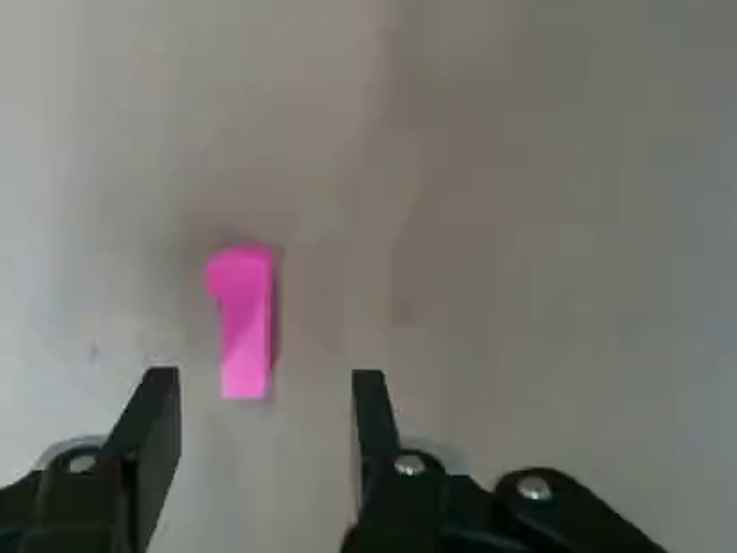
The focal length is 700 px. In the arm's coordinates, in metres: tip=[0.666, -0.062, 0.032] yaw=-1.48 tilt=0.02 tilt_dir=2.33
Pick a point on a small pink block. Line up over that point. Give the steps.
Small pink block: at (238, 274)
Where the gripper would land: (275, 360)
Offset right in the image ≈ -0.009 m
Offset up in the image ≈ 0.024 m
Image right, in the arm's axes = (cos(yaw), sin(yaw)) = (cos(-1.48), sin(-1.48)) = (0.091, -0.996)
Image up, in the arm's axes = (-sin(yaw), cos(yaw)) = (0.996, 0.091)
Move = offset right * image right + offset up * image up = -0.009 * (0.091, -0.996) + 0.024 * (0.996, 0.091) = (0.023, 0.011) m
Goal = tip + move = (0.666, -0.062) + (0.023, 0.011) = (0.689, -0.051) m
Distance to move = sqrt(0.023^2 + 0.011^2) = 0.025 m
Lined up to begin with (within 0.02 m)? 0.025 >= 0.02, so no
